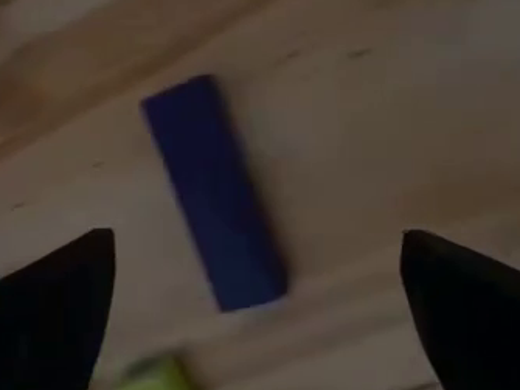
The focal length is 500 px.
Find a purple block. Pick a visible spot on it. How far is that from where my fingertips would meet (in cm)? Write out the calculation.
Where the fingertips would meet: at (262, 257), depth ~ 11.0 cm
Purple block: at (213, 188), depth ~ 15.5 cm
Forward = object depth - fingertip depth = 15.5 - 11.0 = 4.5 cm
Right of the fingertips ~ -1.1 cm
Down from the fingertips ~ -1.3 cm
Straight-line distance = sqrt(forward**2 + right**2 + down**2) = sqrt(4.5**2 + (-1.1)**2 + (-1.3)**2) = 4.8 cm
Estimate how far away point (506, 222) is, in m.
0.144
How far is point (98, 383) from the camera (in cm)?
19.2
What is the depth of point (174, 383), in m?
0.178
